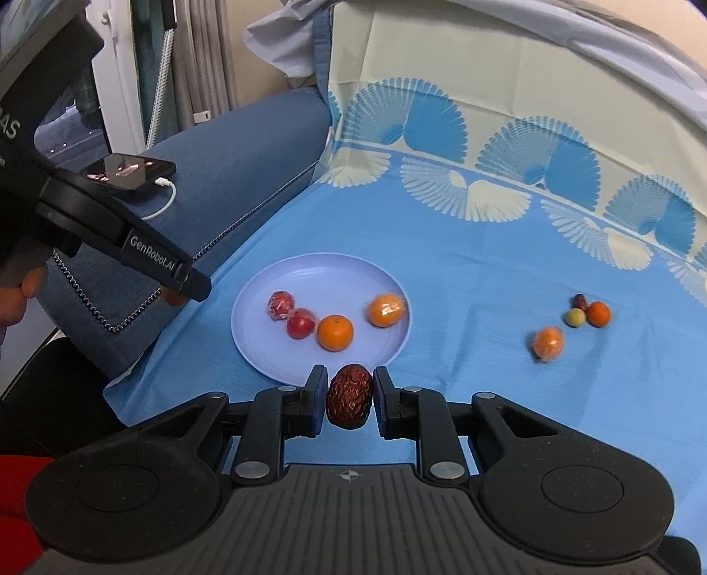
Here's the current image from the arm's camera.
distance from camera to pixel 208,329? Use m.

Roughly 0.361 metres

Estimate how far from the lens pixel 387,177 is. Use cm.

Roughly 64.7 centimetres

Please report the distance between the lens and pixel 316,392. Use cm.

Roughly 11.0 centimetres

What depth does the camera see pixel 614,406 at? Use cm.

Roughly 28.0 centimetres

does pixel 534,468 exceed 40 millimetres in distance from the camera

Yes

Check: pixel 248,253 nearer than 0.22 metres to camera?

No

